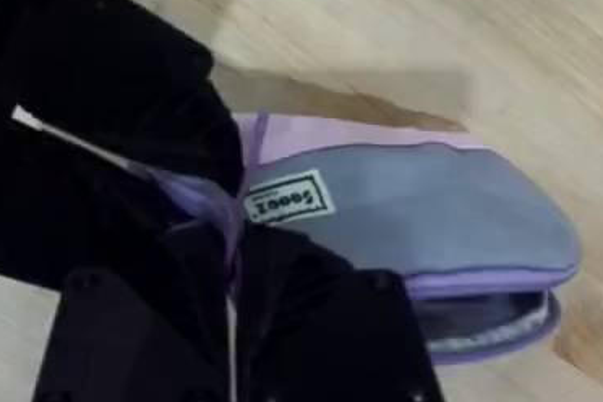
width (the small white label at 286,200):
1.6cm
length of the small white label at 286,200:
3.1cm
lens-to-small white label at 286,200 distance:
21.3cm
